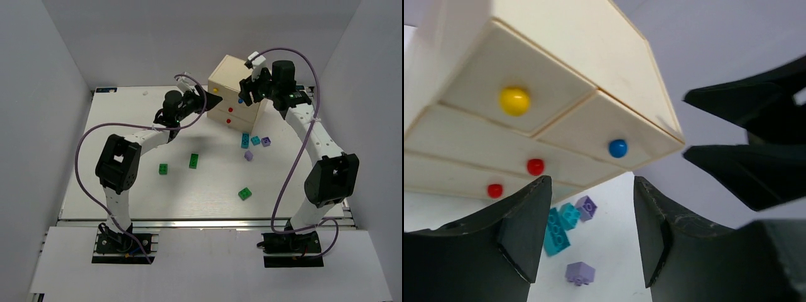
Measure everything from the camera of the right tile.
Query: How much farther than the spot at pixel [479, 22] is the spot at pixel [585, 166] from the camera in cm? Tell me briefly.
Result: The spot at pixel [585, 166] is 15.2 centimetres farther back.
Query: Depth of the spot at pixel [553, 272] from the viewer in cm? Tell me briefly.
Result: That's 36.0 centimetres.
Query: In this picture, how far from the camera is the yellow knob at [514, 100] in cm? Tell me briefly.
Result: Its depth is about 15.3 centimetres.
Query: I'd like to know which is nearer the camera: the spot at pixel [613, 10] or the spot at pixel [545, 126]. Tell me briefly.
Result: That would be the spot at pixel [545, 126].
Query: Not the pixel distance, the real one: how far is the yellow knob at [514, 100] from the spot at pixel [545, 126] in cm? Tell me briefly.
Result: Just about 4.5 centimetres.
Query: The spot at pixel [790, 178] and the spot at pixel [565, 289]: which is further from the camera? Tell me briefly.
Result: The more distant is the spot at pixel [565, 289].
Query: How far would I have to move to get from the spot at pixel [790, 178] to the spot at pixel [553, 272] in a straight line in cm? Tell me briefly.
Result: Roughly 31.7 centimetres in a straight line.
